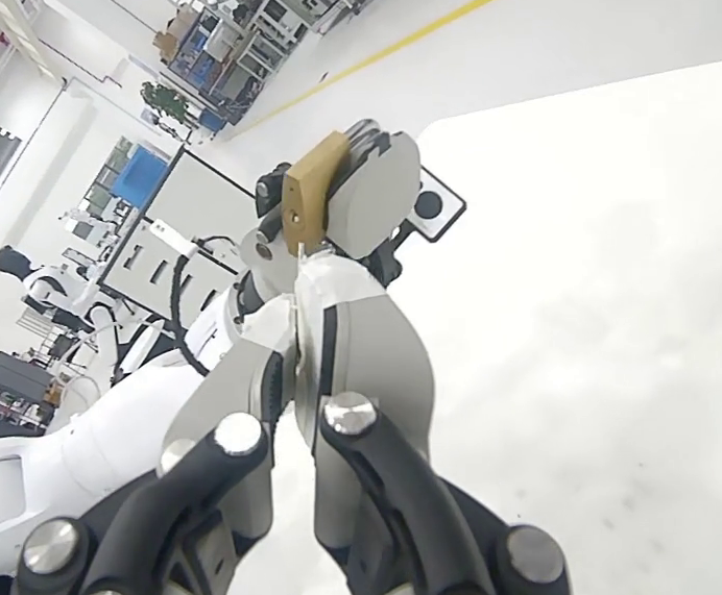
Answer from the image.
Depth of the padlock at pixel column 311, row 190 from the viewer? The padlock at pixel column 311, row 190 sits about 19.7 centimeters away.
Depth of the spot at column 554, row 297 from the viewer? The spot at column 554, row 297 sits about 44.5 centimeters away.
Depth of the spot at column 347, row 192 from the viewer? The spot at column 347, row 192 sits about 20.3 centimeters away.
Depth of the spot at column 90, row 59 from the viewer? The spot at column 90, row 59 sits about 549.5 centimeters away.
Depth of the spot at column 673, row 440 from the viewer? The spot at column 673, row 440 sits about 32.3 centimeters away.
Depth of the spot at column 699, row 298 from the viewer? The spot at column 699, row 298 sits about 35.4 centimeters away.
